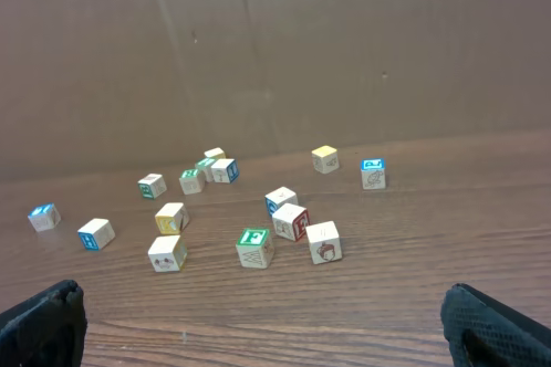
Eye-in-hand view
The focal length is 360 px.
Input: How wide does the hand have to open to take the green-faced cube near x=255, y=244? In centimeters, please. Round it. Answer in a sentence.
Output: The physical width of the green-faced cube near x=255, y=244 comes out to 4 centimeters.
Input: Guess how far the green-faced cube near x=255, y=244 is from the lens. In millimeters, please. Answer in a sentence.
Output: From the viewpoint of this photo, the green-faced cube near x=255, y=244 is 377 millimeters away.
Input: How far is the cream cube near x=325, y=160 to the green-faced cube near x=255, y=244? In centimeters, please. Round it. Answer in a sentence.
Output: Taking depth into account, the cream cube near x=325, y=160 and the green-faced cube near x=255, y=244 are 21 centimeters apart.
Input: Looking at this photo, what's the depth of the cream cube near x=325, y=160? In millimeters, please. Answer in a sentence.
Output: The z-distance from the camera to the cream cube near x=325, y=160 is 542 millimeters.
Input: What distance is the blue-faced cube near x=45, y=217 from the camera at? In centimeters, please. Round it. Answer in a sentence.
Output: The camera is separated from the blue-faced cube near x=45, y=217 by 56 centimeters.
